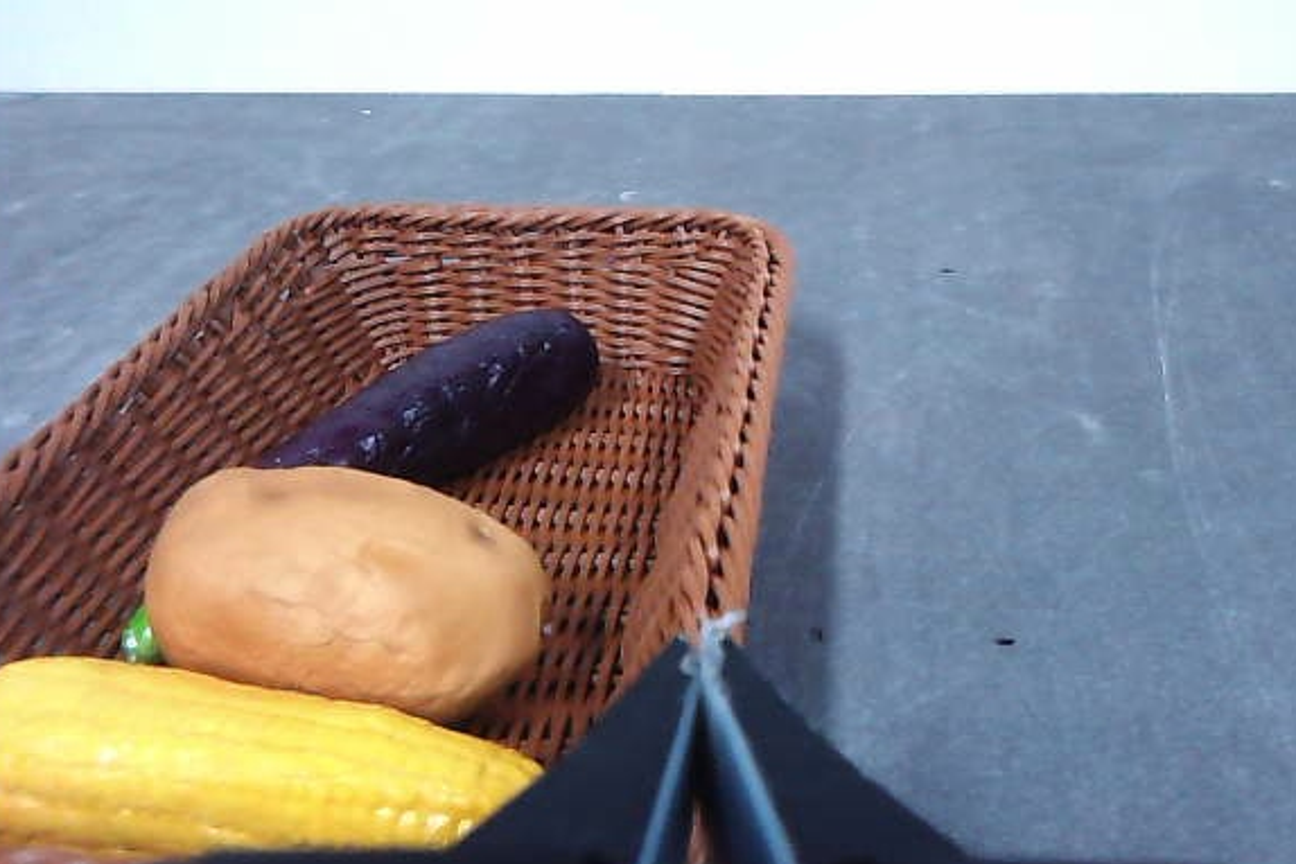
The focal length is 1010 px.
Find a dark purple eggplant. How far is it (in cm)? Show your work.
Position in the image: (448, 398)
Endpoints: (407, 361), (464, 476)
Apparent span = √((464 − 407)² + (476 − 361)²) = 128 px
Real span ≈ 4.0 cm
Distance = focal length × real span ÷ apparent span = 1010 × 4.0 ÷ 128 = 31.6 cm
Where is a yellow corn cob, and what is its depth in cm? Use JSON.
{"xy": [222, 756], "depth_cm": 19.6}
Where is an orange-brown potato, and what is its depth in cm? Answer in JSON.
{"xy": [344, 587], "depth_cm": 21.7}
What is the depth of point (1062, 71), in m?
0.67
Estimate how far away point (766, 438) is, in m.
0.27
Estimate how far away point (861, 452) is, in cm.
36.3
